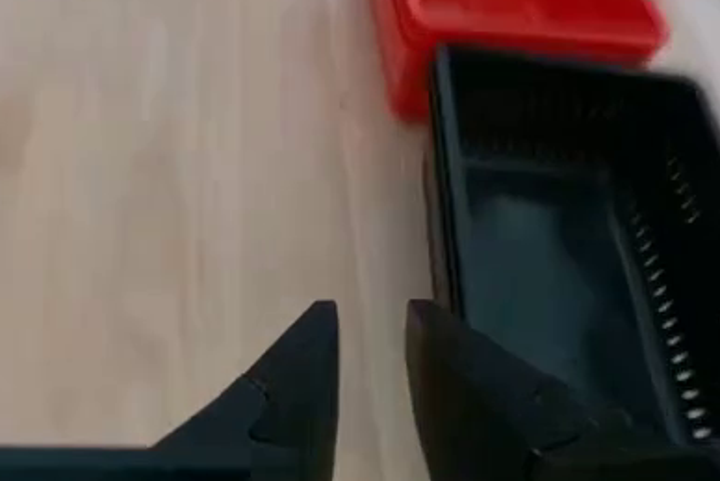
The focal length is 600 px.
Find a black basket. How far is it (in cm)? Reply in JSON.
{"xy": [600, 255], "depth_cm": 26.2}
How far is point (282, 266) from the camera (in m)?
0.240
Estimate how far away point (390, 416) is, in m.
0.215
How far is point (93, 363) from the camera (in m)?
0.209
